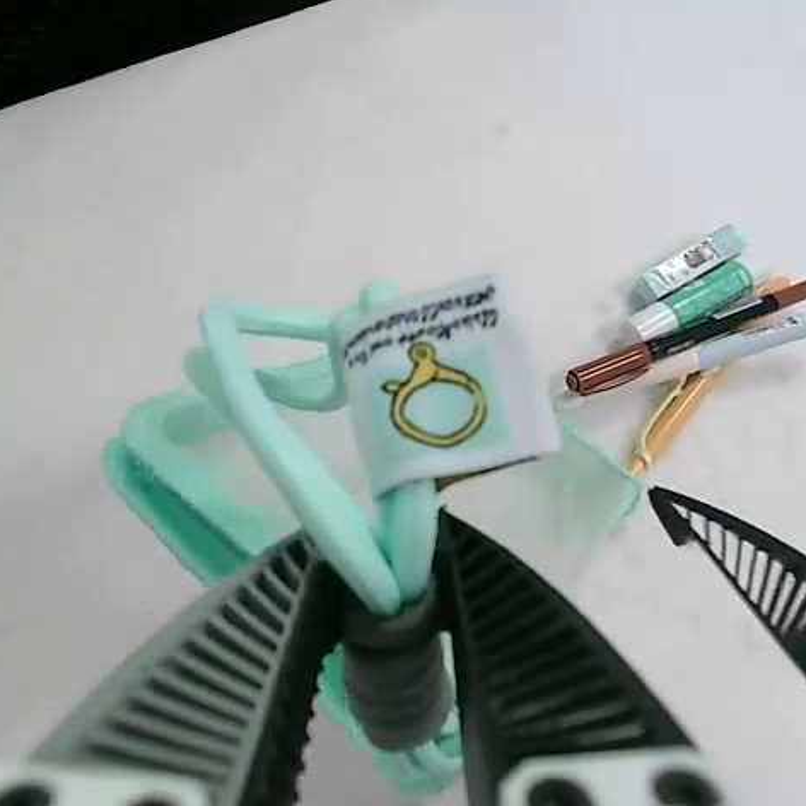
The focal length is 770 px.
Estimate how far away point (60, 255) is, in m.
0.360
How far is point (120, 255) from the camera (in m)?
0.361
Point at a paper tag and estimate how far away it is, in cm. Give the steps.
Location: (446, 391)
Edge pixels: (350, 406), (530, 361)
Apparent span = √((530 - 350)² + (406 - 361)²) = 186 px
True span ≈ 2.9 cm
Distance = focal length × true span / apparent span = 770 × 2.9 / 186 = 12.0 cm
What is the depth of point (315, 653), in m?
0.110
